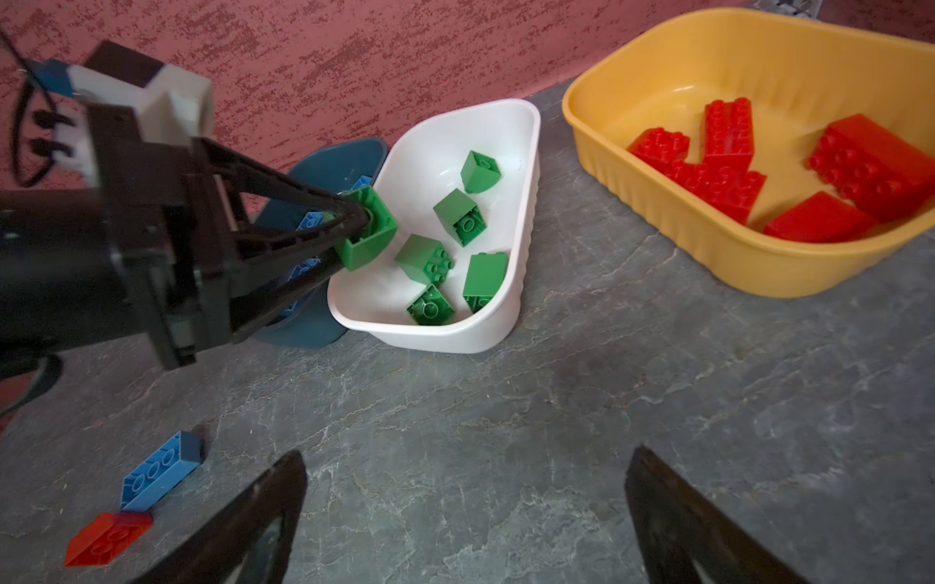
Operator: How far does the arm still need to advance before the fingertips are even with the white tub seen at (x=495, y=128)? Round it. Don't use digits.
Robot: Thirteen inches.
Operator: Am I to the right of the white tub seen at (x=495, y=128), meaning I should slide left?
Robot: No.
Operator: fingertips to the yellow tub seen at (x=813, y=71), full move in tool frame pls
Round it. Don't use digits.
Robot: Right: ten inches, up: four inches, forward: nine inches.
Operator: Which way is the green lego seen at (x=456, y=209) from the hand, and how far along each of the hand's axes? Round it. Don't use digits.
Robot: Left: zero inches, up: zero inches, forward: ten inches.
